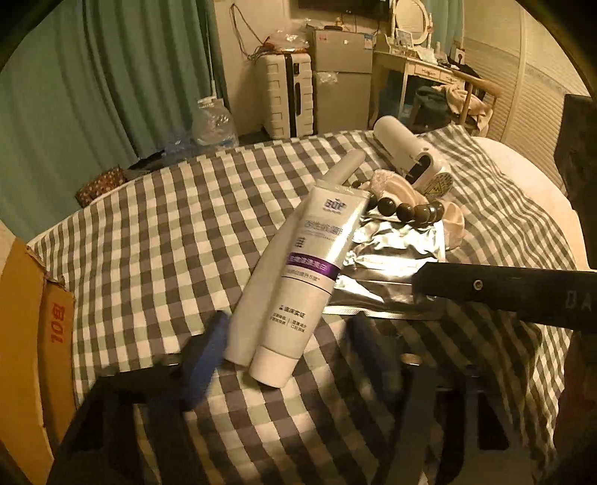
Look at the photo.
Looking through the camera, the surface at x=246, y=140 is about 145.2 cm away.
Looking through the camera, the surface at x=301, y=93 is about 106.2 cm away.
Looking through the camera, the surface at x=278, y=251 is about 11.4 cm away.
